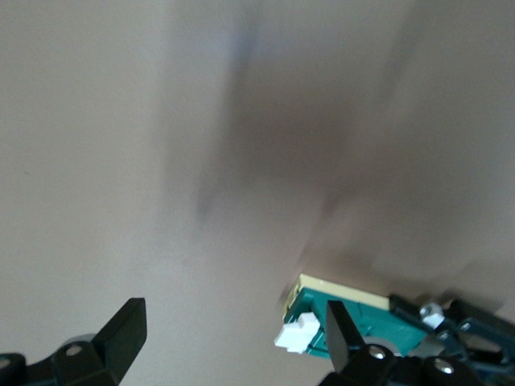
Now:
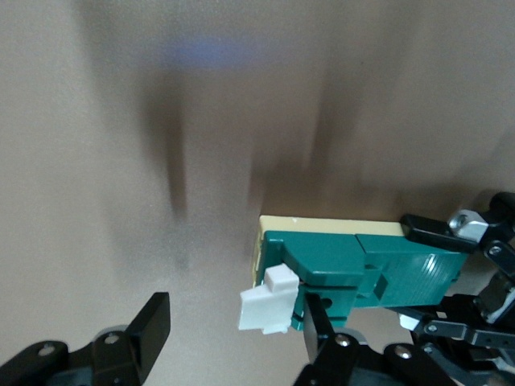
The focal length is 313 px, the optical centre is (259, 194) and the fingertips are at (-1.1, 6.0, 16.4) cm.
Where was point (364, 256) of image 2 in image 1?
[360, 318]
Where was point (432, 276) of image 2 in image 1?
[400, 341]
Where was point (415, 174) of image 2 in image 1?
[407, 272]
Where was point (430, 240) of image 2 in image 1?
[405, 318]
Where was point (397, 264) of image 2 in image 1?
[380, 328]
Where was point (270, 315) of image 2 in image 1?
[296, 341]
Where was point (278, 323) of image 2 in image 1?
[298, 347]
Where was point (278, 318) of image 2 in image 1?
[300, 345]
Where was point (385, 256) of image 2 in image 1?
[373, 321]
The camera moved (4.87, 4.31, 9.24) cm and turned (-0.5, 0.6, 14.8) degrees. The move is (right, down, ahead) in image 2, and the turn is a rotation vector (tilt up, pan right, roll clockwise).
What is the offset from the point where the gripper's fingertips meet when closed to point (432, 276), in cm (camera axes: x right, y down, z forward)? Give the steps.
In image 1: (400, 341)
Lens distortion: small
With the camera's turn undone = (400, 341) rotated by (0.5, -0.6, -14.8) degrees = (428, 297)
Disparity in y = 297 - 276 = 21 px
Pixels from centre = 297 - 194 = 103 px
Depth = (focal length × move down - pixels from centre × move ahead) / disparity = (313 × 4.31 - 103 × 9.24) / 21 = (1349.03 - 951.72) / 21 = 397.31 / 21 = 18.9 cm
Right of the camera = (x - centre x) × depth / focal length = (432 - 259) × 18.9 / 313 = 10.4 cm
Down from the camera = (y - centre y) × depth / focal length = (276 - 194) × 18.9 / 313 = 5.0 cm
From the fingertips = (right, down, depth) - fingertips = (10.4, 5.0, 18.9) - (-1.1, 6.0, 16.4) = (11.5, -1.0, 2.5) cm
Between the fingers? no
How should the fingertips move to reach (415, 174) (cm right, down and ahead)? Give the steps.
In image 1: (407, 272)
Lens distortion: small
With the camera's turn undone = (407, 272) rotated by (0.5, -0.6, -14.8) degrees = (417, 229)
Disparity in y = 229 - 174 = 55 px
Pixels from centre = 229 - 194 = 35 px
Depth = (focal length × move down - pixels from centre × move ahead) / disparity = (313 × 4.31 - 35 × 9.24) / 55 = (1349.03 - 323.4) / 55 = 1025.63 / 55 = 18.6 cm
Right of the camera = (x - centre x) × depth / focal length = (415 - 259) × 18.6 / 313 = 9.3 cm
Down from the camera = (y - centre y) × depth / focal length = (174 - 194) × 18.6 / 313 = -1.2 cm
From the fingertips = (right, down, depth) - fingertips = (9.3, -1.2, 18.6) - (-1.1, 6.0, 16.4) = (10.4, -7.2, 2.2) cm
Between the fingers? no
